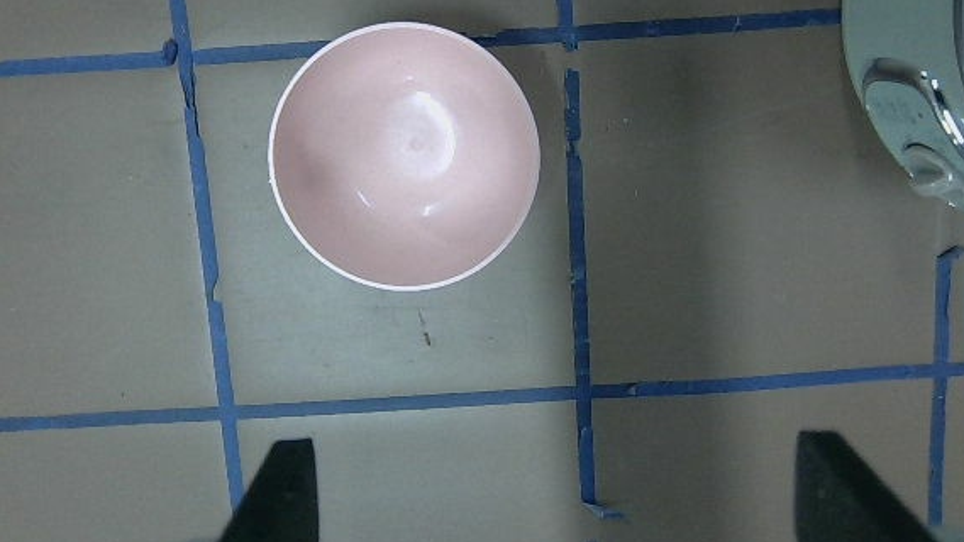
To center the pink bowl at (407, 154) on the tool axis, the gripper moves 6.4 centimetres left and 3.5 centimetres up.
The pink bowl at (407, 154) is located 34.3 centimetres from the end effector's fingertips.
